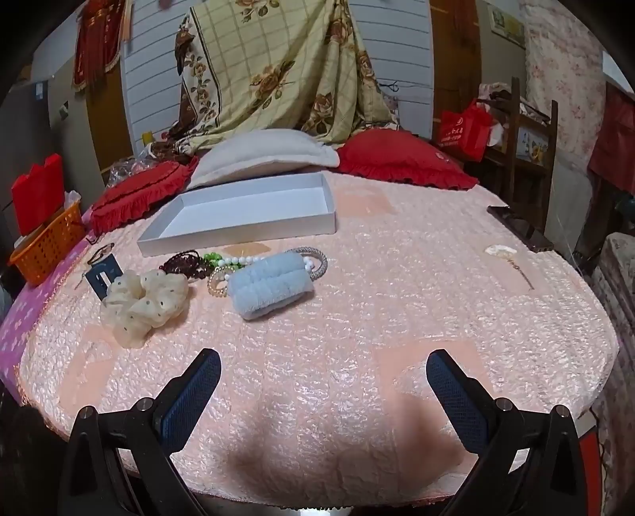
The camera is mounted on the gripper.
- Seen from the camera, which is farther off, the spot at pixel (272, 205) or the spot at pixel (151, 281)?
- That would be the spot at pixel (272, 205).
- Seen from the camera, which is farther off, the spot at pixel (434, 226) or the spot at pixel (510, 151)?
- That would be the spot at pixel (510, 151).
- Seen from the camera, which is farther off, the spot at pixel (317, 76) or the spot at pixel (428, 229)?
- That would be the spot at pixel (317, 76).
